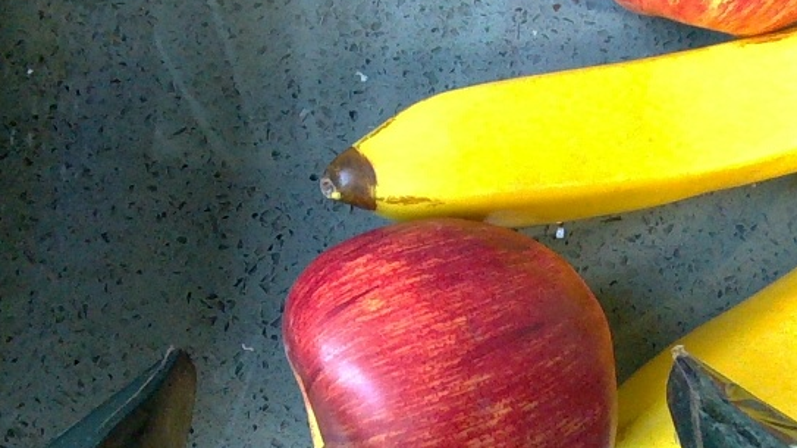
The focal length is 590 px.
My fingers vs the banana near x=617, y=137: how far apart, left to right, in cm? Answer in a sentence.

In the left-right direction, the banana near x=617, y=137 is displaced from the claw by 5.1 cm to the right.

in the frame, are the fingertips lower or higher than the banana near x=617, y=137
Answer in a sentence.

In the frame, the fingertips appear lower than the banana near x=617, y=137.

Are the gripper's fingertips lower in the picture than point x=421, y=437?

No.

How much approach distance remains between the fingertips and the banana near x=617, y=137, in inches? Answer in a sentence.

Moving straight along its axis, the tool tip reaches the level of the banana near x=617, y=137 after 2.3 in.

